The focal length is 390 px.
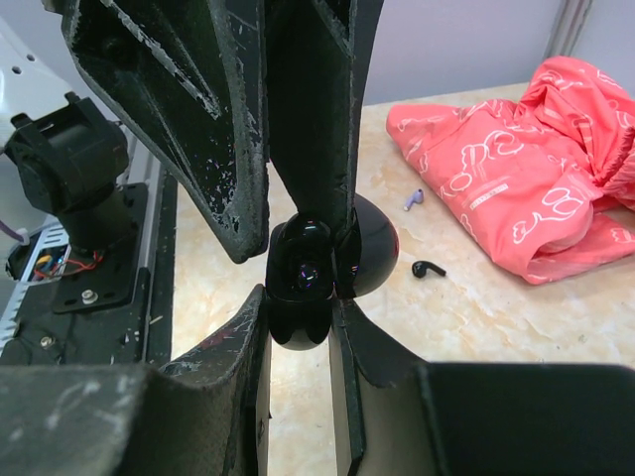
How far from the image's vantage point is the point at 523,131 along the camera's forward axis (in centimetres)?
42.3

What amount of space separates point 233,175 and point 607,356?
1.144ft

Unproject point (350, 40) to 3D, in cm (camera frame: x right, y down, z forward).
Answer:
(0.9, -5.6, 10.8)

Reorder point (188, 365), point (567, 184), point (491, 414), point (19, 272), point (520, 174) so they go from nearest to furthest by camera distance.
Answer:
point (491, 414) < point (188, 365) < point (567, 184) < point (520, 174) < point (19, 272)

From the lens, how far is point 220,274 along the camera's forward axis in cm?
39.4

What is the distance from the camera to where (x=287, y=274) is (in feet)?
0.402

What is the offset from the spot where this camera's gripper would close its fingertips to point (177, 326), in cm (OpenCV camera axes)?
(-12.3, 5.7, 20.2)

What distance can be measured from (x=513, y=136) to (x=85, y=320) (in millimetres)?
457

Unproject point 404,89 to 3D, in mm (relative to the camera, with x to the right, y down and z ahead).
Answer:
(162, -283, 724)

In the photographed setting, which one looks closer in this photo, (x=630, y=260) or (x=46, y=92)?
(x=46, y=92)

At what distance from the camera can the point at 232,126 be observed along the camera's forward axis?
0.302ft

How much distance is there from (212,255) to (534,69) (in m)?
0.728

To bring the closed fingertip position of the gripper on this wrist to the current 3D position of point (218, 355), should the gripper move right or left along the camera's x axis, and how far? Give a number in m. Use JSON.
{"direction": "left", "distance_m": 0.018}

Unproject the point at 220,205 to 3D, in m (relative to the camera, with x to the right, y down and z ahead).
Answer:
(-0.025, -0.009, 0.102)

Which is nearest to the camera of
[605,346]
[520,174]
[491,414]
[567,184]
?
[491,414]

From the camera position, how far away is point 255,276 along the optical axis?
39.0cm

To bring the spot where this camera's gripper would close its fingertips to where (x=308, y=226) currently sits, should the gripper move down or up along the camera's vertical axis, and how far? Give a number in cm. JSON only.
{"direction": "up", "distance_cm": 2.5}

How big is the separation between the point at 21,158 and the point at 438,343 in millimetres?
379

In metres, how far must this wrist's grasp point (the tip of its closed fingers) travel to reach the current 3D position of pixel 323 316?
0.028

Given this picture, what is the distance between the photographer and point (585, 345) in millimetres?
316

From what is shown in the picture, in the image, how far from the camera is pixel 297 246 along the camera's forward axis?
0.405 ft

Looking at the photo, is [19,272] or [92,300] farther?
[19,272]

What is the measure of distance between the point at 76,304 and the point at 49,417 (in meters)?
0.389

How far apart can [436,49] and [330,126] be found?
67.9 cm

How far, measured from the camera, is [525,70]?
753mm

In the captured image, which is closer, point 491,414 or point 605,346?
point 491,414

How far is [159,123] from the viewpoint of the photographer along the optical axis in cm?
11.2
